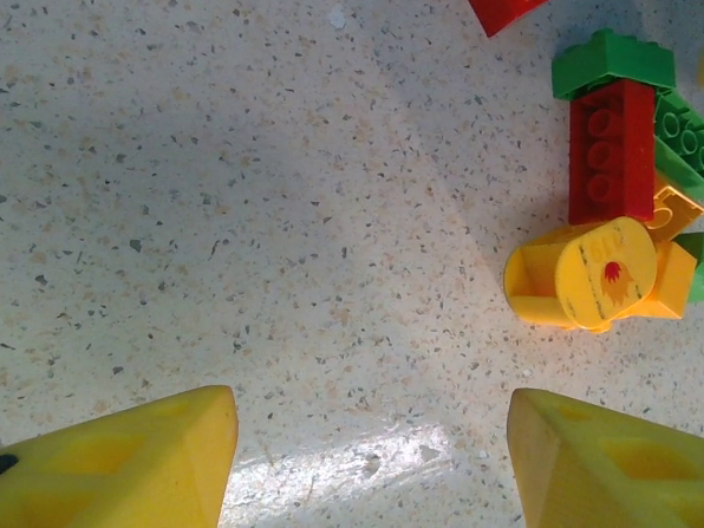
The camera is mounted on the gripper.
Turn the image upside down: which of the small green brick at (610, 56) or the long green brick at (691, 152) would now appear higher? the long green brick
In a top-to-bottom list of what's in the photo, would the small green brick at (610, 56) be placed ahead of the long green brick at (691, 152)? yes
